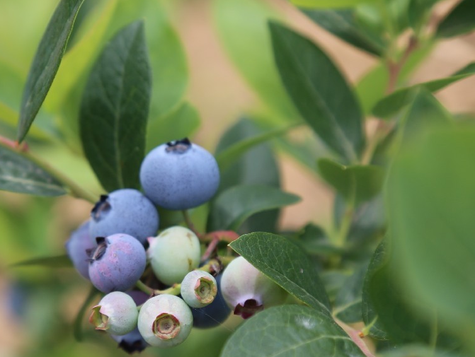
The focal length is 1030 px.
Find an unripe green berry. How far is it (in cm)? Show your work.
Pixel: (174, 254)
Opposite edges: (159, 279), (189, 229)
Size in pixels = sqrt((189 - 159)^2 + (279 - 229)^2) = 58 px
True size: about 1.1 cm
Distance from the camera = focal length * true size / size in pixels = 1030 * 1.1 / 58 = 19.5 cm
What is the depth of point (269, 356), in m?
0.162
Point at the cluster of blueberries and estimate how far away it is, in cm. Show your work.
Pixel: (162, 256)
Opposite edges: (149, 152), (179, 343)
Size in pixels = sqrt((179 - 149)^2 + (343 - 152)^2) = 193 px
True size: about 3.5 cm
Distance from the camera = focal length * true size / size in pixels = 1030 * 3.5 / 193 = 18.7 cm
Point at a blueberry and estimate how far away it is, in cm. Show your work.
Pixel: (179, 175)
Opposite edges: (140, 176), (220, 175)
Size in pixels = sqrt((220 - 140)^2 + (176 - 175)^2) = 80 px
True size: about 1.5 cm
Distance from the camera = focal length * true size / size in pixels = 1030 * 1.5 / 80 = 19.3 cm
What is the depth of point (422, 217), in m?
0.132
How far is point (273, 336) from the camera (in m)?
0.166
